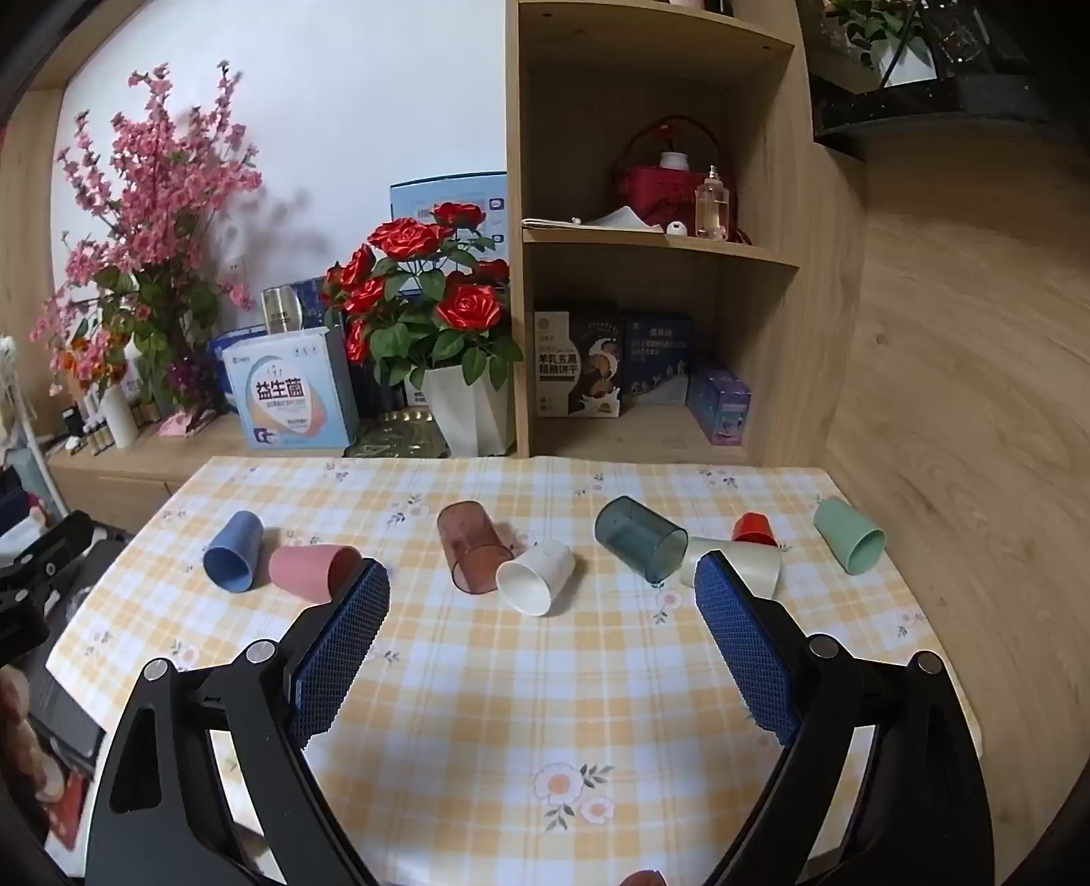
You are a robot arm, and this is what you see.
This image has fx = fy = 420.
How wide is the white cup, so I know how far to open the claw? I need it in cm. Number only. 5.8
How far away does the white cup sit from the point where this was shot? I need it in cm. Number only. 41.5
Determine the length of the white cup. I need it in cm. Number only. 8.4
